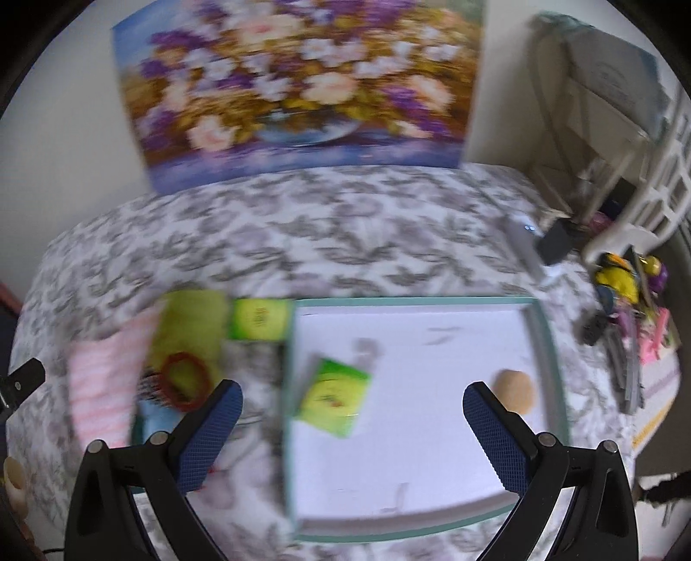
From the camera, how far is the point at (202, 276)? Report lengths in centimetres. Around 30.5 centimeters.
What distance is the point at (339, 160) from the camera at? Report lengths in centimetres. Around 40.6 centimeters.
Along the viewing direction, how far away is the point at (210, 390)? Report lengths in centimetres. Around 22.1 centimeters.
